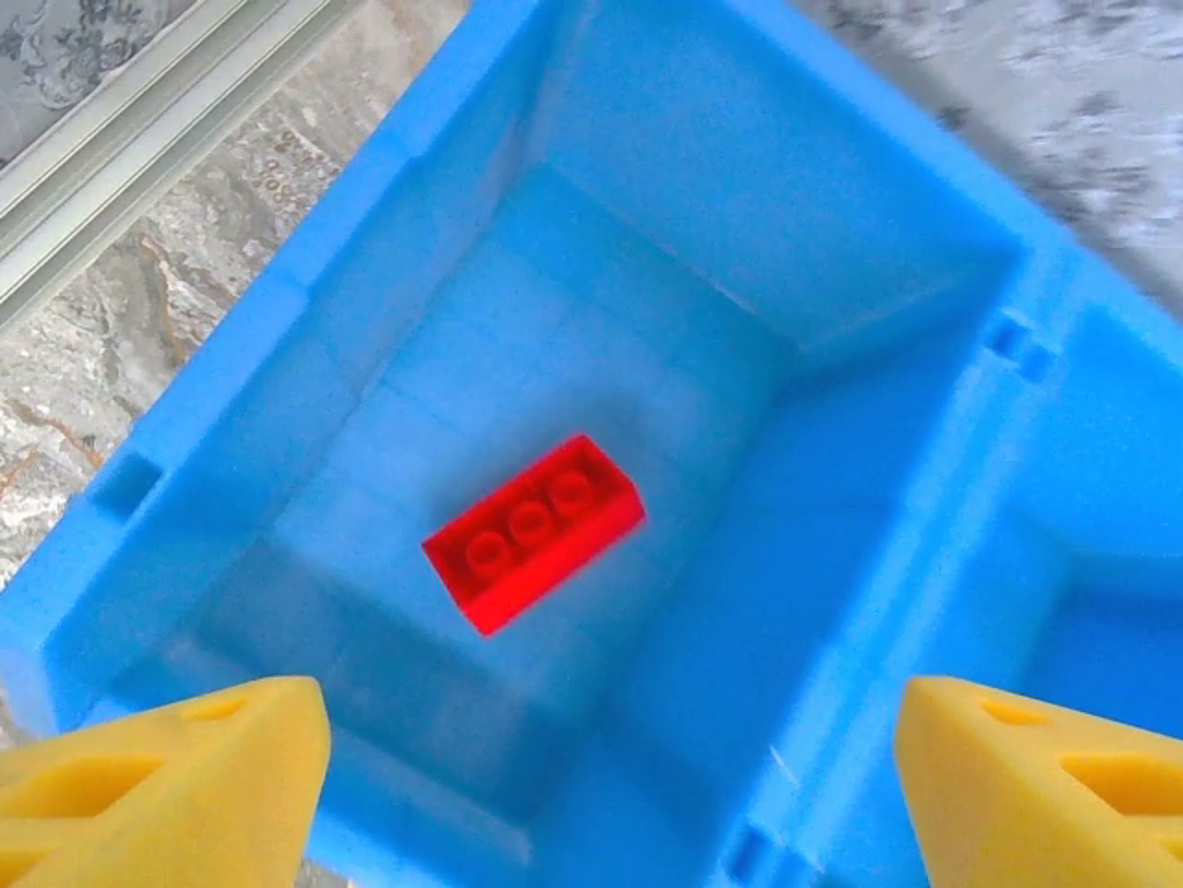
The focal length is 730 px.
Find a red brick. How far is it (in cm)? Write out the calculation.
Position in the image: (536, 531)
Opposite edges: (451, 593), (619, 468)
Size in the image = sqrt((619 - 451)^2 + (593 - 468)^2) = 209 px
True size ≈ 6.3 cm
Depth = focal length * true size / size in the image = 730 * 6.3 / 209 = 22.0 cm
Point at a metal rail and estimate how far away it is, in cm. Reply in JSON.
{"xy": [148, 111], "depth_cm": 27.2}
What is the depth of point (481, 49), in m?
0.155
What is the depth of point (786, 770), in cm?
15.3
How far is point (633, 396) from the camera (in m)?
0.269
